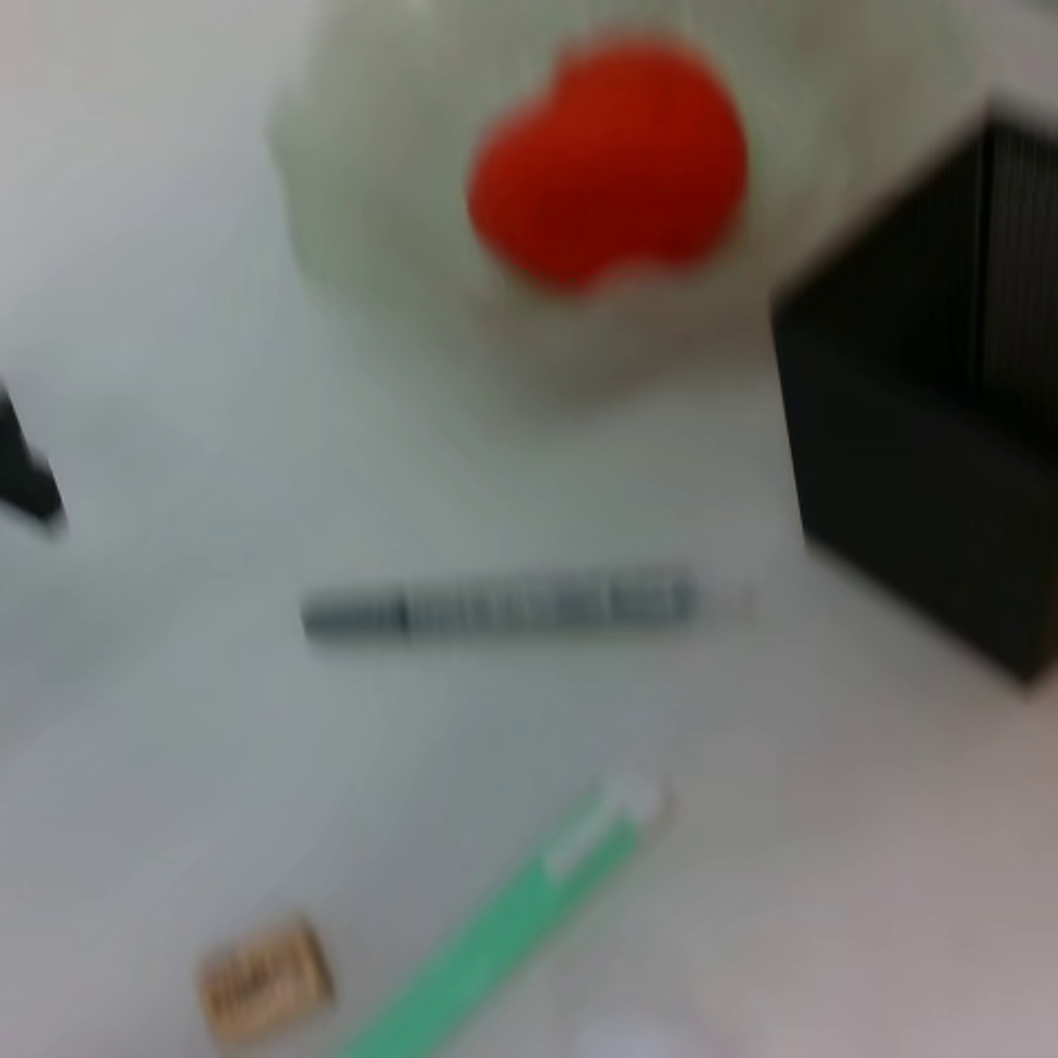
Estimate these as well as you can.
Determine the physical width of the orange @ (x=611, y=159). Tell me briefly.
Probably around 3.3 inches.
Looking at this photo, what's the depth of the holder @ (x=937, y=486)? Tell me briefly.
11.4 inches or so.
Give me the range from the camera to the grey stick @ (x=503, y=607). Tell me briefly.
Estimated at 15.7 inches.
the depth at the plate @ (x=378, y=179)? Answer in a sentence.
I'd say 18.6 inches.
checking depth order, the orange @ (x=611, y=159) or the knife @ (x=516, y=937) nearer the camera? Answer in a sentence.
It looks like the knife is nearer.
